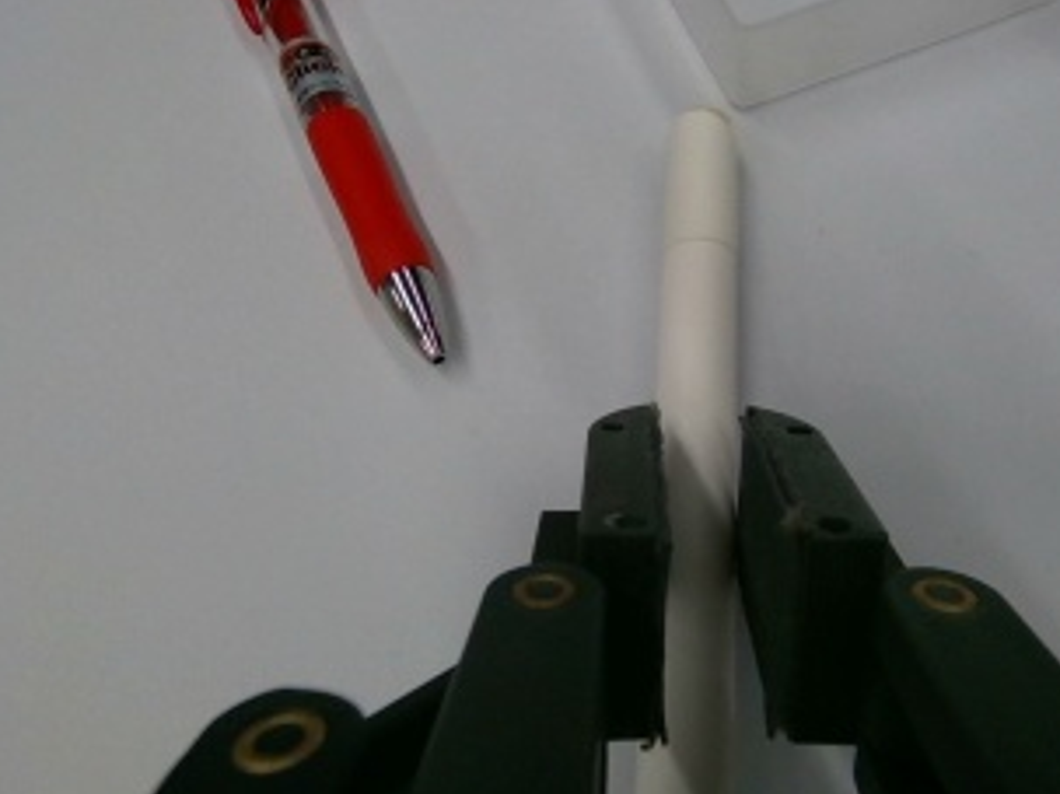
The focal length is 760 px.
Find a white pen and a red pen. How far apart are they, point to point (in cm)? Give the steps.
White pen: pixel (697, 271), depth ≈ 11.5 cm
Red pen: pixel (341, 159), depth ≈ 13.5 cm
Difference in the image plane ≈ 6.6 cm
Depth difference = 13.5 - 11.5 = 2.0 cm
Straight-line distance = √(difference in the image plane² + depth difference²) = √(6.6² + 2.0²) = 6.9 cm
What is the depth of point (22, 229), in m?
0.149
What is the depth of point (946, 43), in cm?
14.7
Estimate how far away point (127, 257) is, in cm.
14.4
